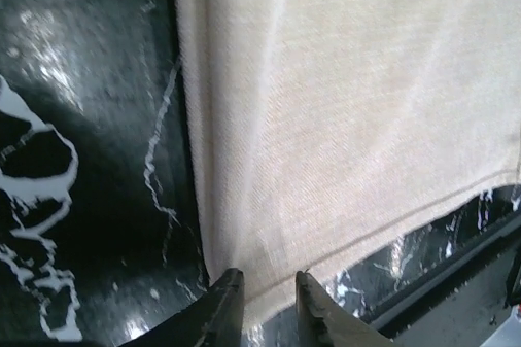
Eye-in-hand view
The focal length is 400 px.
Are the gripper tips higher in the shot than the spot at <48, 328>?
Yes.
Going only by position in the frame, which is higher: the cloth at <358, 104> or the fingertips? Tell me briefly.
The cloth at <358, 104> is higher in the frame.
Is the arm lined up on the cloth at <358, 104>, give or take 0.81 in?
No.
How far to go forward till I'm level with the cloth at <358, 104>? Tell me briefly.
Something like 2.6 in.
